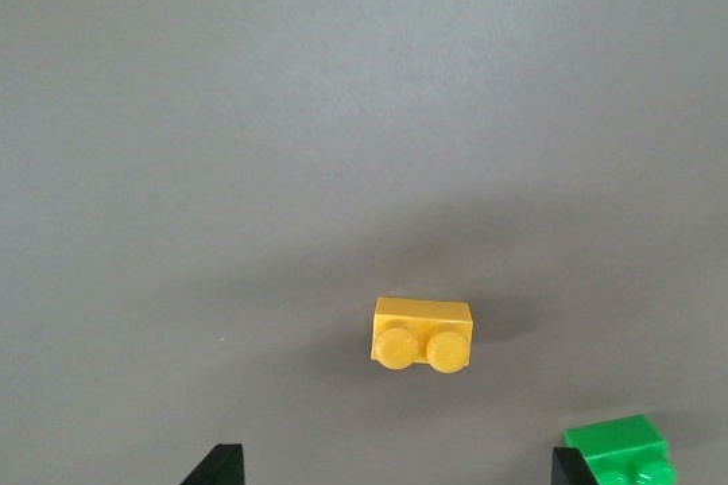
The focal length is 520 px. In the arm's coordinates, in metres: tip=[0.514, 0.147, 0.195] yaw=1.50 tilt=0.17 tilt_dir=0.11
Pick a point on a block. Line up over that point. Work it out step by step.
Block: at (415, 330)
Going straight down, the gripper lands at: (408, 280)
Offset right in the picture ≈ 0.004 m
Offset up in the picture ≈ -0.021 m
Picture right, in the arm's axes = (cos(yaw), sin(yaw)) = (cos(1.50), sin(1.50)) = (0.071, 0.997)
Picture up, in the arm's axes = (-sin(yaw), cos(yaw)) = (-0.997, 0.071)
Move = offset right × picture right + offset up × picture up = 0.004 × (0.071, 0.997) + (-0.021) × (-0.997, 0.071) = (0.021, 0.002) m
Goal = tip + move = (0.514, 0.147) + (0.021, 0.002) = (0.535, 0.149) m
Length of the move = √(0.021² + 0.002²) = 0.021 m
Lined up already (within 0.02 m)? 0.021 ≥ 0.02, so no
